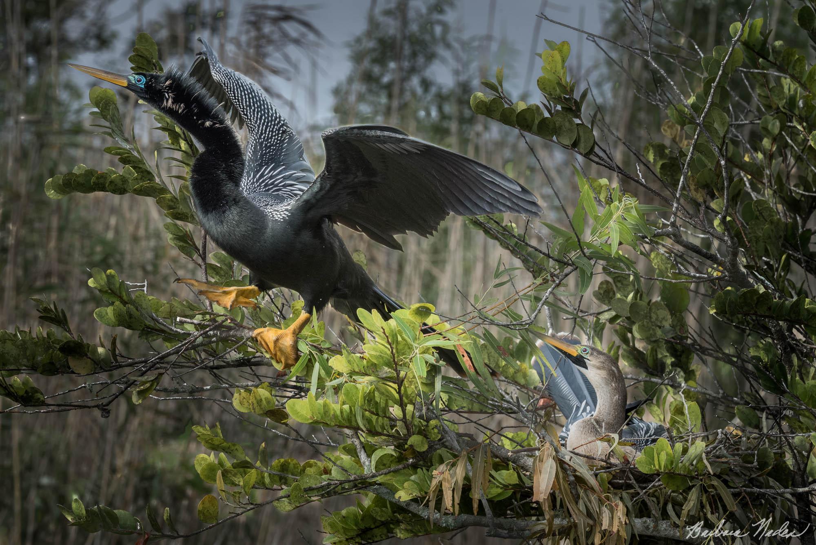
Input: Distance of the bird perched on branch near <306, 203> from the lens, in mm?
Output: 1381 mm
